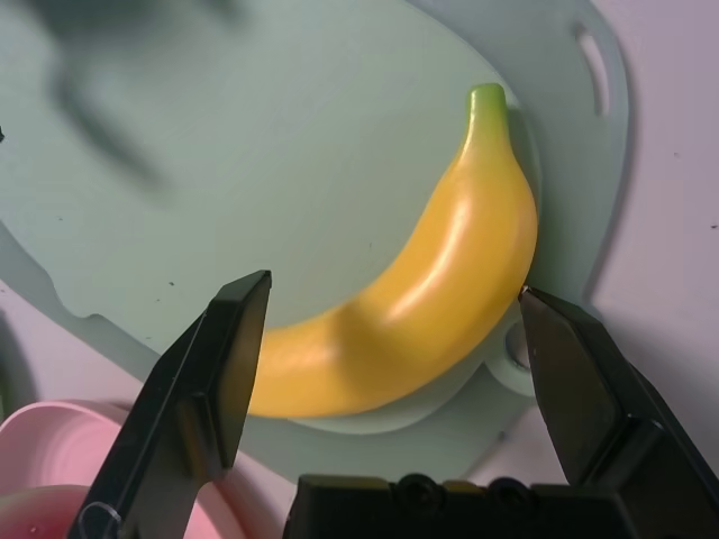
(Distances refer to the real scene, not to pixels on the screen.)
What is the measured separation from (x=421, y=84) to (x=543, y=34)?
0.132 ft

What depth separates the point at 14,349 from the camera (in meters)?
0.287

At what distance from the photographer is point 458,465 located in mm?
177

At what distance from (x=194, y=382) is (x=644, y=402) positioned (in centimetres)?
8.1

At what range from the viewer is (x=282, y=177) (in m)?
0.184

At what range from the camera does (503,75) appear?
0.142 metres

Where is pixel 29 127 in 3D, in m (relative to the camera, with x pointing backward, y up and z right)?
(-0.240, 0.079, -0.180)

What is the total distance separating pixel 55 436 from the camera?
27.0 cm

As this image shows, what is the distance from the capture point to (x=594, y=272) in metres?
0.144

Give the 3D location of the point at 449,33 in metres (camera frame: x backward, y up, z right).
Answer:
(-0.147, 0.080, 0.030)

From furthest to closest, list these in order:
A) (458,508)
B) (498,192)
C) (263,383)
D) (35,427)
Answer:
(35,427), (263,383), (498,192), (458,508)

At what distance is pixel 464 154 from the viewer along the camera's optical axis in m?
0.126

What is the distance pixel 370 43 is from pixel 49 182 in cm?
19.5

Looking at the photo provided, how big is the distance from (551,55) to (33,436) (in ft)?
1.091

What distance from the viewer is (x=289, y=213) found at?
0.185 metres

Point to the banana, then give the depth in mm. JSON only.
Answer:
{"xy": [438, 291], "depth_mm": 137}

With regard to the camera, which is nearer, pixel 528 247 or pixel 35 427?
pixel 528 247

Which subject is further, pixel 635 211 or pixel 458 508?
pixel 635 211
